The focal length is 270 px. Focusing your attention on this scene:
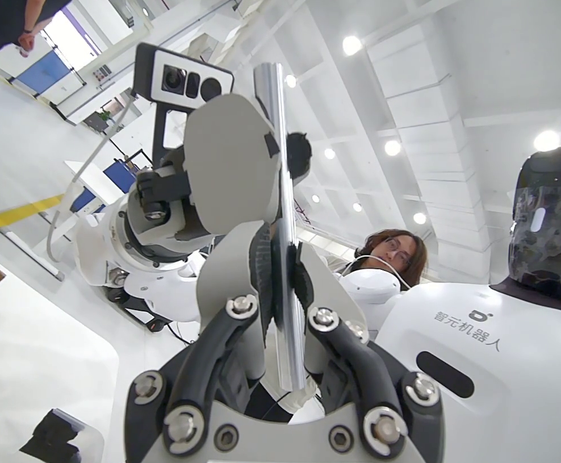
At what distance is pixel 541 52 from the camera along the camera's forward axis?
8.551ft

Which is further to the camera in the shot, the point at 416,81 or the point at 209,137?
the point at 416,81

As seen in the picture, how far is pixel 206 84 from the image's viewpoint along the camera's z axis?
203mm

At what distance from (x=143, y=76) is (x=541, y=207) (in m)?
0.518

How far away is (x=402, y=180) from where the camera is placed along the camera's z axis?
5313 millimetres

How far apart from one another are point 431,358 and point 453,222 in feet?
17.908

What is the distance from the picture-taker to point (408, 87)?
390.8cm

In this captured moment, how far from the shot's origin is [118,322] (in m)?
2.020

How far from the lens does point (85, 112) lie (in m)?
5.147

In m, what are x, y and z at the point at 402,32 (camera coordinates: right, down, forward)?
(1.550, -2.533, 3.452)

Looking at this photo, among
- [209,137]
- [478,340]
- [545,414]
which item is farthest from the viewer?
[478,340]

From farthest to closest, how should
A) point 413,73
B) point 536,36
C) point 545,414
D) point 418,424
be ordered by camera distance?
point 413,73 > point 536,36 > point 545,414 > point 418,424

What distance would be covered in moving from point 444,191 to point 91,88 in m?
6.614

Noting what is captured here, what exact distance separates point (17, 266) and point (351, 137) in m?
5.225

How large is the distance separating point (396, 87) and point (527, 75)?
1.611 meters

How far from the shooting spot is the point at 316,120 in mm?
5798

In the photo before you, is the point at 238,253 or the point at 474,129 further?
the point at 474,129

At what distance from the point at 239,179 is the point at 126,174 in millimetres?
3213

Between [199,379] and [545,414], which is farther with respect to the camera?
[545,414]

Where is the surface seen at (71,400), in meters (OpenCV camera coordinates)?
(-0.336, 0.268, 0.400)

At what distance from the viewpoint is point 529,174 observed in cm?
40.2

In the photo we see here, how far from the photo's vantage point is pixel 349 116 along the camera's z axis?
5105 millimetres

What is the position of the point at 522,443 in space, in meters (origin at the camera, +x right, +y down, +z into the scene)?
(0.221, 0.192, 0.213)
